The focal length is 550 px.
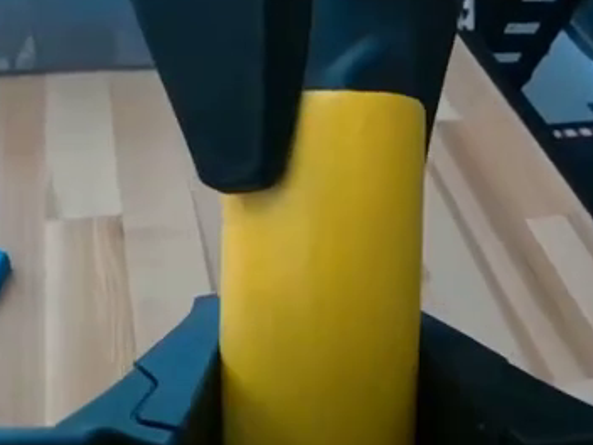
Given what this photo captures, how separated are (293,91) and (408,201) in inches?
0.87

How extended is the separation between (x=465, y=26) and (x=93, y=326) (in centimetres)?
43.5

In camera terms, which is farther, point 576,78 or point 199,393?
point 576,78

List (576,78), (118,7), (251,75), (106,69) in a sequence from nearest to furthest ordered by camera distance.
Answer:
(251,75) < (118,7) < (106,69) < (576,78)

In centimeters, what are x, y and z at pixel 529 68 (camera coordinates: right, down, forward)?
(29.6, -19.7, 72.4)

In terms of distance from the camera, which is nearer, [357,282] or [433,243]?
[357,282]

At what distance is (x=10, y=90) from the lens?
362 mm

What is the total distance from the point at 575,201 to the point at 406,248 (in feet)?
1.223

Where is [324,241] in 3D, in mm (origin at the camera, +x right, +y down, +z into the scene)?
(3, 3, 72)

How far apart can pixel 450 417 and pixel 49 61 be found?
386 mm

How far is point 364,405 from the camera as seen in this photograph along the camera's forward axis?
0.242ft

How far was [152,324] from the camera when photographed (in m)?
0.277

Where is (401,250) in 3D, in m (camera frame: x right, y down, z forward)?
(0.014, 0.004, 0.076)

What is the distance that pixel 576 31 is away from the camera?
2213mm

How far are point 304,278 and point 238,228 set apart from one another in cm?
1.2

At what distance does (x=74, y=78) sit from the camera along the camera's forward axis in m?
0.382

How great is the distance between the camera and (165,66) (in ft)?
0.233

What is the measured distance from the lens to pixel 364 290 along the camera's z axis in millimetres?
73

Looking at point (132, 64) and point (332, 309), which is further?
point (132, 64)

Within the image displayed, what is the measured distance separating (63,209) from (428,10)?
0.275 m

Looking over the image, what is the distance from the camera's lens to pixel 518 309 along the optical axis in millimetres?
332

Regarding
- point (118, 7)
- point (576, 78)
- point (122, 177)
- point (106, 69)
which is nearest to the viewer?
point (122, 177)

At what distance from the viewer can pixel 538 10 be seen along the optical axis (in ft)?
2.158
